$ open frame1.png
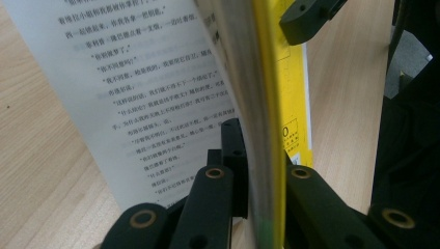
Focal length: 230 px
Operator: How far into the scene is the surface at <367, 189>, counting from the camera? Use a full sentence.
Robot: Looking through the camera, the surface at <367, 189> is about 23.5 cm away.
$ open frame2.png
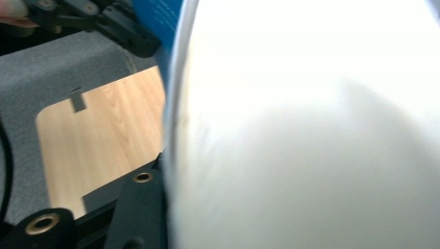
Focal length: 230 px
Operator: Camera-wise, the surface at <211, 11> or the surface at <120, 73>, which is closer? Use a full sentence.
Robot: Comparing how far the surface at <211, 11> and the surface at <120, 73> are from the camera, the nearer is the surface at <211, 11>.
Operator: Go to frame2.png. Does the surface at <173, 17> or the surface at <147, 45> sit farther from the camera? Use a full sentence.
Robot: Given the surface at <173, 17> and the surface at <147, 45>, the farther one from the lens is the surface at <147, 45>.
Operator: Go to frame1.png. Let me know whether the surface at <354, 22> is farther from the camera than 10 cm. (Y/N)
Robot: Y
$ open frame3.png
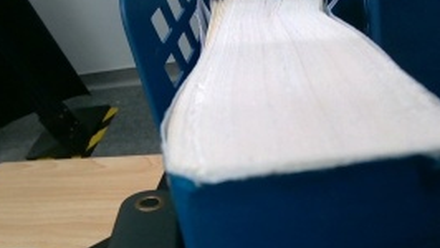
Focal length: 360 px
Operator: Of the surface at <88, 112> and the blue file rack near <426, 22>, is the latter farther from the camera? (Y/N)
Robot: N
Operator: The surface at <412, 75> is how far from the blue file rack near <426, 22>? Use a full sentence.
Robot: As the crow flies, the blue file rack near <426, 22> to the surface at <412, 75> is 3.7 cm.
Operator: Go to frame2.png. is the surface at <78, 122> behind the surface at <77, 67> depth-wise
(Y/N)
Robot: N
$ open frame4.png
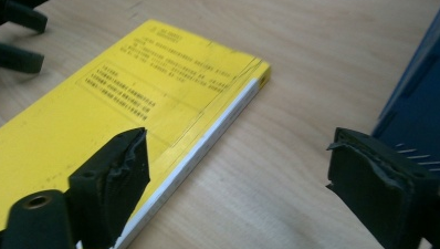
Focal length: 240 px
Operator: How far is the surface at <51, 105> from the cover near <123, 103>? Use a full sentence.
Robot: The estimated distance from the cover near <123, 103> to the surface at <51, 105> is 6.3 cm.
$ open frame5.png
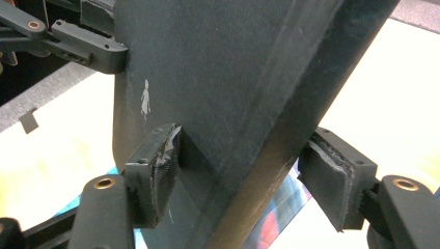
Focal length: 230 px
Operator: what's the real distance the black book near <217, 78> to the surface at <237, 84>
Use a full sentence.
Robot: The black book near <217, 78> and the surface at <237, 84> sit about 0.9 cm from each other.
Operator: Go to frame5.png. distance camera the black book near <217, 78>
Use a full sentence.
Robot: By my estimate, the black book near <217, 78> is 7.4 cm from the camera.
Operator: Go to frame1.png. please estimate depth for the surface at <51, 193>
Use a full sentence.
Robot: Looking through the camera, the surface at <51, 193> is about 16.9 cm away.
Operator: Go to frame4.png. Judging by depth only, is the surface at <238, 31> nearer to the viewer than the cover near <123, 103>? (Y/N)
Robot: N
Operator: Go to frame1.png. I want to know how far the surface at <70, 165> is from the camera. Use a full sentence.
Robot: The depth at the surface at <70, 165> is 18.0 cm.
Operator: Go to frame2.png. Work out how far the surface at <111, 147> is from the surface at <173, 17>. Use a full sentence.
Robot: The actual distance between the surface at <111, 147> and the surface at <173, 17> is close to 29.3 cm.
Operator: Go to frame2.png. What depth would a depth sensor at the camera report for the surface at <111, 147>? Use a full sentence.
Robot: In camera coordinates, the surface at <111, 147> has a depth of 36.4 cm.
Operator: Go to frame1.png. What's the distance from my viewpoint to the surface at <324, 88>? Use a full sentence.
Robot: The distance from the camera to the surface at <324, 88> is 28.1 cm.
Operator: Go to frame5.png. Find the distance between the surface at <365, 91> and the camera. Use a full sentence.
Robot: The distance from the camera to the surface at <365, 91> is 28.8 cm.
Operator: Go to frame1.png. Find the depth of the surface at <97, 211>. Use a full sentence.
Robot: The surface at <97, 211> sits 17.1 cm from the camera.
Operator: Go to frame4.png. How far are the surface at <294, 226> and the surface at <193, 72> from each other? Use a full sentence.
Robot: Going straight from the surface at <294, 226> to the surface at <193, 72> covers 13.6 cm.
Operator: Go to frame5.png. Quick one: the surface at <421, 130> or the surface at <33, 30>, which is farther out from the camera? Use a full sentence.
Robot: Of the surface at <33, 30> and the surface at <421, 130>, the camera is farther from the surface at <421, 130>.
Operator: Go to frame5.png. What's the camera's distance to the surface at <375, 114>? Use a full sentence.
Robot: From the lens, the surface at <375, 114> is about 26.9 cm away.
